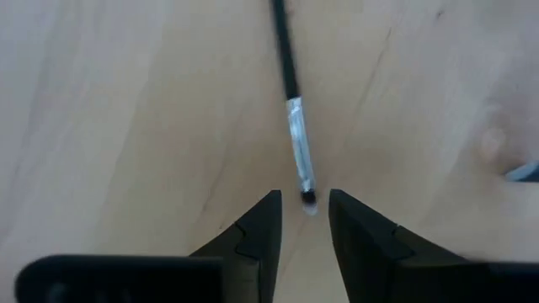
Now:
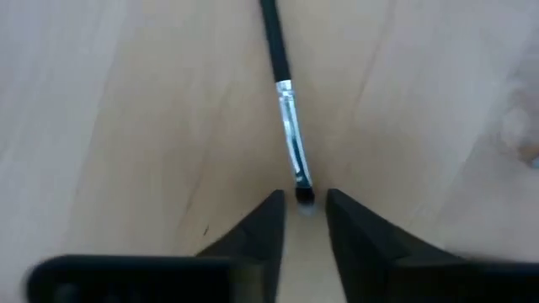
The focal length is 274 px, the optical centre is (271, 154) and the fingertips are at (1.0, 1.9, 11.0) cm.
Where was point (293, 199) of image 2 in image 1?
[297, 200]
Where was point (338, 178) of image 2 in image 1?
[338, 182]
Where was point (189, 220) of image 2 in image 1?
[204, 220]
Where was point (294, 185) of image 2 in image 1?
[299, 188]
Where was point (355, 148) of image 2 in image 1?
[354, 157]
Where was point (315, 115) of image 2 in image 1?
[320, 127]
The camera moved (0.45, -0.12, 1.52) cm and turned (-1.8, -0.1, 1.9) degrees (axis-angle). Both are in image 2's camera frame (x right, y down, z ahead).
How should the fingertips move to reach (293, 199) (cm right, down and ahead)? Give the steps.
In image 1: (297, 200)
Lens distortion: small
Corrected for the turn = (297, 200) rotated by (1.8, 0.1, -1.9) degrees = (299, 190)
Parallax in y = 190 − 199 = -9 px, too small to triangulate
Depth by eye ≈ 10.5 cm
Right of the camera = (x − centre x) × depth / focal length = (293 − 271) × 10.5 / 274 = 0.8 cm
Down from the camera = (y − centre y) × depth / focal length = (199 − 154) × 10.5 / 274 = 1.7 cm
Offset = (right, down, depth) − fingertips = (0.8, 1.7, 10.5) − (1.0, 1.9, 11.0) = (-0.2, -0.2, -0.5) cm
Between the fingers? yes
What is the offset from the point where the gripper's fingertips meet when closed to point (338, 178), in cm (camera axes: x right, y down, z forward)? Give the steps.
In image 1: (338, 182)
Lens distortion: small
Corrected for the turn = (338, 182) rotated by (1.8, 0.1, -1.9) degrees = (339, 171)
Parallax in y = 171 − 178 = -7 px, too small to triangulate
Depth by eye ≈ 10.4 cm
Right of the camera = (x − centre x) × depth / focal length = (338 − 271) × 10.4 / 274 = 2.5 cm
Down from the camera = (y − centre y) × depth / focal length = (178 − 154) × 10.4 / 274 = 0.9 cm
Offset = (right, down, depth) − fingertips = (2.5, 0.9, 10.4) − (1.0, 1.9, 11.0) = (1.5, -1.0, -0.6) cm
Between the fingers? maybe
